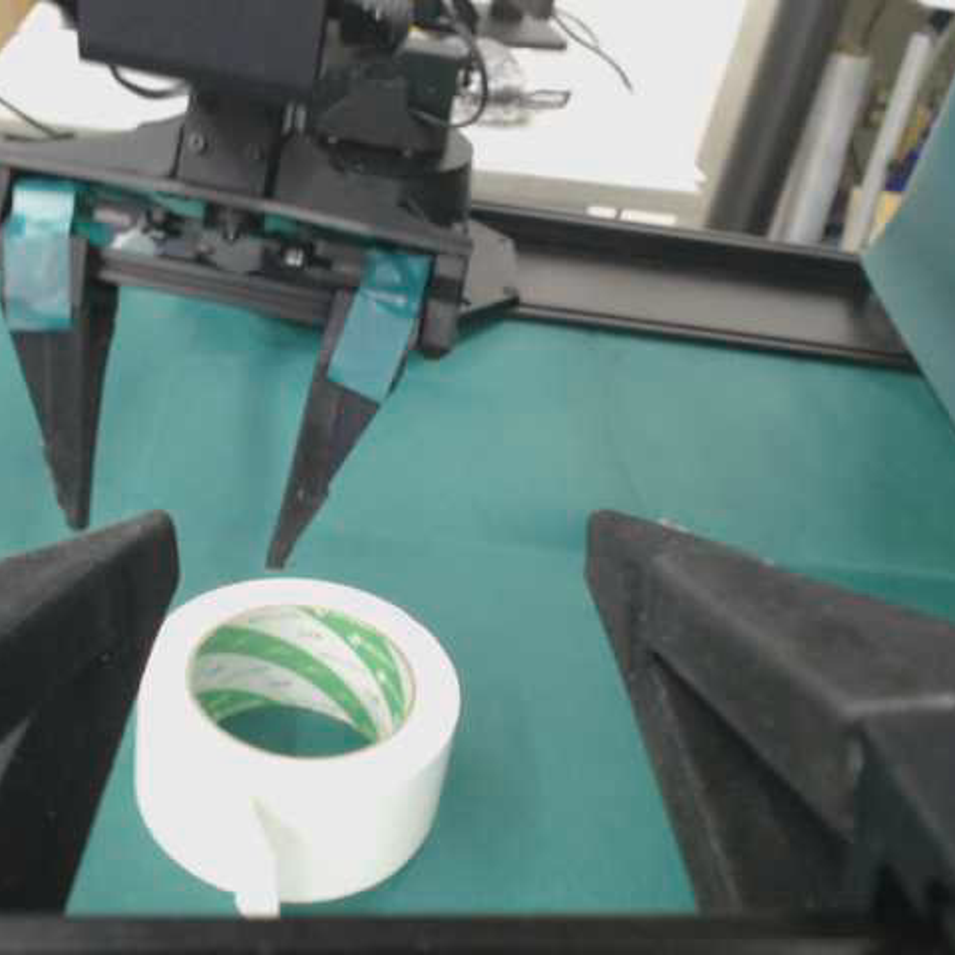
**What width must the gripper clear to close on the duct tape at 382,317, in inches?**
about 0.7 inches

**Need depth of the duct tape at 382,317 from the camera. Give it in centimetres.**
about 33.8 centimetres

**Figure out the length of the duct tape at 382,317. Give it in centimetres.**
about 3.8 centimetres

